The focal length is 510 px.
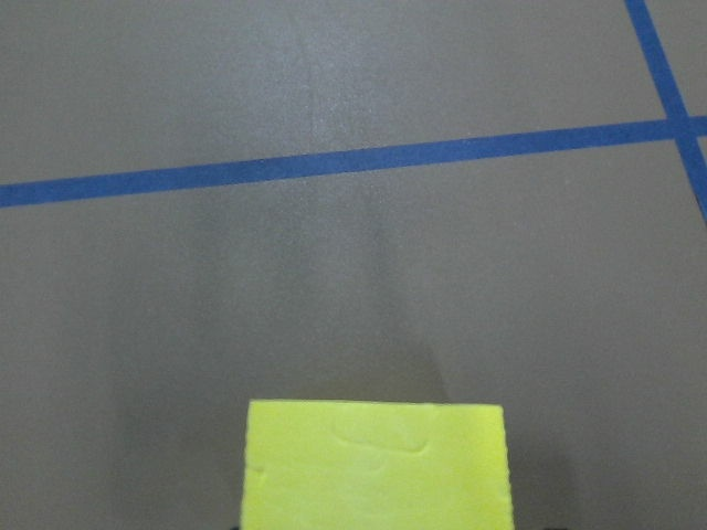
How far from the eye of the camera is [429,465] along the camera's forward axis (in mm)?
120

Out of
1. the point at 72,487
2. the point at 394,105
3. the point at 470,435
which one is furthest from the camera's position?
the point at 394,105

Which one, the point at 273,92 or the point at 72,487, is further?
the point at 273,92

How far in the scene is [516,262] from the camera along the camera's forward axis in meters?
0.20

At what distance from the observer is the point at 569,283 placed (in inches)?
7.74

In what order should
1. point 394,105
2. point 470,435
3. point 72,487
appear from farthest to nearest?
point 394,105 > point 72,487 > point 470,435

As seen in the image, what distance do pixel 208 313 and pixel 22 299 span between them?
2.73 inches

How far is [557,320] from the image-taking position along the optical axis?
0.19 meters

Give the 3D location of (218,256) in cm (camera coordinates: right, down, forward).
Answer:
(-5.2, -0.2, 19.6)

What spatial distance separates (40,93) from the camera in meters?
0.22

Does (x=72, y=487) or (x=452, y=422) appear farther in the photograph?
(x=72, y=487)

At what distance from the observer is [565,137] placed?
0.711 feet

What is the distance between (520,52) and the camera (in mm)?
229

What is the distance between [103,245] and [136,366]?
1.95 inches

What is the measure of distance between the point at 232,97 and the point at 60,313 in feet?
0.36

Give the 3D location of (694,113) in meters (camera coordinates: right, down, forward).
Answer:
(0.149, -0.066, 0.222)

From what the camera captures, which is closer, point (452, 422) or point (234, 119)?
point (452, 422)

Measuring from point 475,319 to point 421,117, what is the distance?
0.293ft

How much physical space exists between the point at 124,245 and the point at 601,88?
212 millimetres

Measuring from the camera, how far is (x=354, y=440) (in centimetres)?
12.1

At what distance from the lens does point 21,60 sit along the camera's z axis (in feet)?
0.73

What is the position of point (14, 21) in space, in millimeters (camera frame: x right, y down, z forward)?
(-153, -109, 228)

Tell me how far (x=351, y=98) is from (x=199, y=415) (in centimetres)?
14.1
